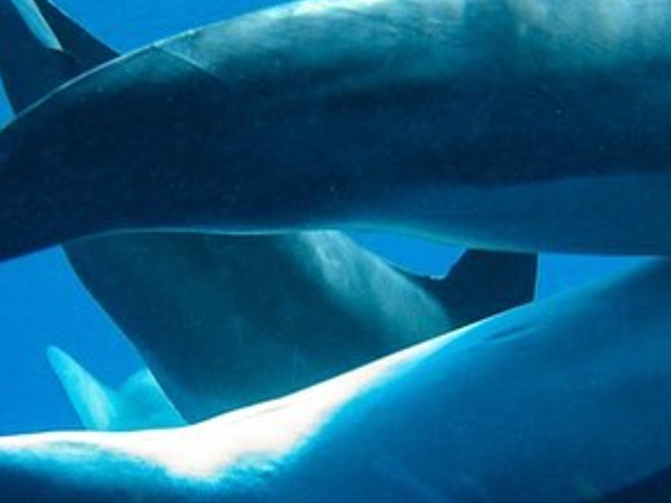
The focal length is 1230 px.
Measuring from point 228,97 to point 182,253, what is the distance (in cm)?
144

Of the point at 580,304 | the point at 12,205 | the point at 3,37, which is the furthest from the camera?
the point at 3,37

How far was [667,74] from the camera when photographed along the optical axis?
3.17 meters

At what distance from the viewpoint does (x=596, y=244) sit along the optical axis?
337cm

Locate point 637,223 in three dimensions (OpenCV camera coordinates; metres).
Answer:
(0.81, -0.07, 3.27)

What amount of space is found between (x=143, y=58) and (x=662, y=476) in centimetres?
163

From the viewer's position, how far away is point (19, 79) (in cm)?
425

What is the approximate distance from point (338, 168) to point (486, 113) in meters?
0.40

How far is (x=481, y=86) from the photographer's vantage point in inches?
121

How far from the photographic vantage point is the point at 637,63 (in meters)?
3.17

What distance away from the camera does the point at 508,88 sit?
309 cm

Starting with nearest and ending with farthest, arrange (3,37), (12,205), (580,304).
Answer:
1. (12,205)
2. (580,304)
3. (3,37)

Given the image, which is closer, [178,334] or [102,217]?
[102,217]

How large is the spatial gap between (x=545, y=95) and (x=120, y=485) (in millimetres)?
1416

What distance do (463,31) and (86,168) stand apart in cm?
99

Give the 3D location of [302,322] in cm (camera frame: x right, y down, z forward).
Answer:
(-11, 25, 433)

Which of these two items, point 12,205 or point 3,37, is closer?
point 12,205

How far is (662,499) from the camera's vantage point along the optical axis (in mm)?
3039

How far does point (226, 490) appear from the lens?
9.54 feet

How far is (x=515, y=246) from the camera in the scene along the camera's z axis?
11.1 feet

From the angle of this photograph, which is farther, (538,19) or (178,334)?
(178,334)

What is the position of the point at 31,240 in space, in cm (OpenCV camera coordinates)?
(-70, -2, 288)

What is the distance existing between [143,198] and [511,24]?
3.38ft
